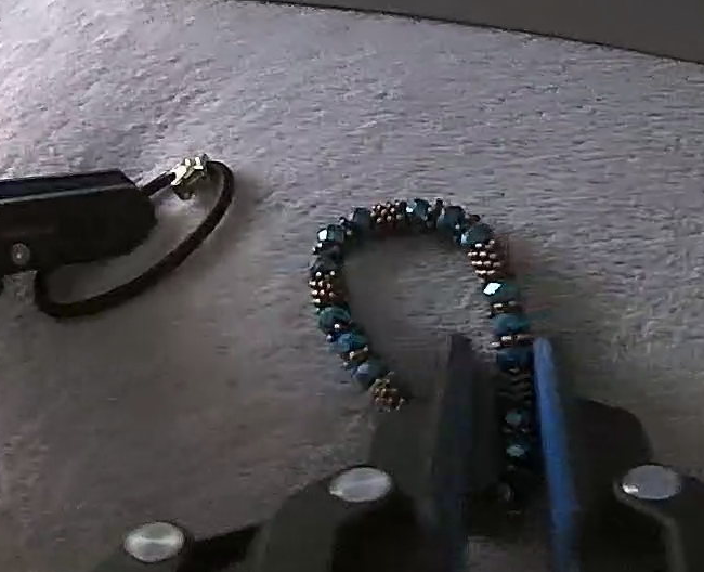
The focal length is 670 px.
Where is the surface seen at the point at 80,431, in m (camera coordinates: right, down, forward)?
(-0.061, 0.033, 0.137)

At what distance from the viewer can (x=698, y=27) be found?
14.0 centimetres

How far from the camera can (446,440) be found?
0.299 ft

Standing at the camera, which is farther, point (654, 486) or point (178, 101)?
point (178, 101)

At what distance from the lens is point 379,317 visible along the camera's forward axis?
133mm

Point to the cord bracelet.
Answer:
[205,233]

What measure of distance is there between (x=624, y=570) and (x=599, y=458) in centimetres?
2.0

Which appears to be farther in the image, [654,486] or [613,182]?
[613,182]

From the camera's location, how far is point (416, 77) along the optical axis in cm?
17.4

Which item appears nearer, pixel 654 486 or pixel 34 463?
pixel 654 486

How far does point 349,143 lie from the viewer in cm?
16.6

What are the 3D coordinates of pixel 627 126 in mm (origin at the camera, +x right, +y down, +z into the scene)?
(65, -38, 145)

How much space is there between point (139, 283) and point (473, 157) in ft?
0.279

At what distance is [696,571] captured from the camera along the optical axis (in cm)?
5.9

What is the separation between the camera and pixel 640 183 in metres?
0.135

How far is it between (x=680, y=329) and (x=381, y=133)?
8.8 cm

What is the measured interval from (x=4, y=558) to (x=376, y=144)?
0.435 feet

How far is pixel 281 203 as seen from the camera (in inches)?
6.28

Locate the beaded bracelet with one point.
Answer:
[334,268]
